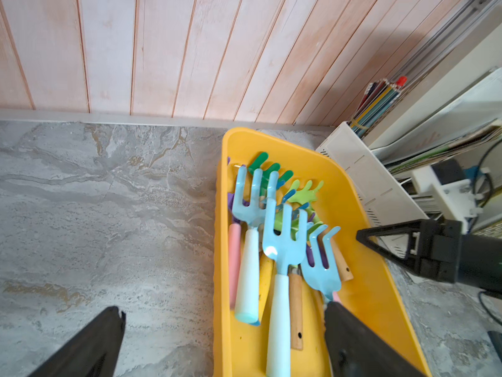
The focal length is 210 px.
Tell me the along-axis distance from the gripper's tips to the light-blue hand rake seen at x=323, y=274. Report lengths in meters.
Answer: About 0.147 m, forward only.
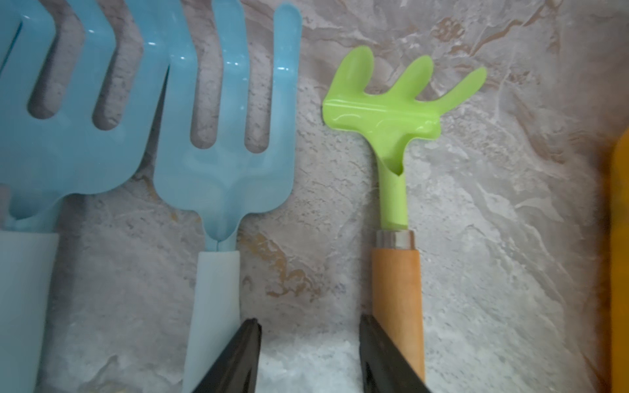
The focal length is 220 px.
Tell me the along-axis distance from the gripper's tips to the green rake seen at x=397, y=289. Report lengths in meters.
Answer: About 0.011 m, forward only.
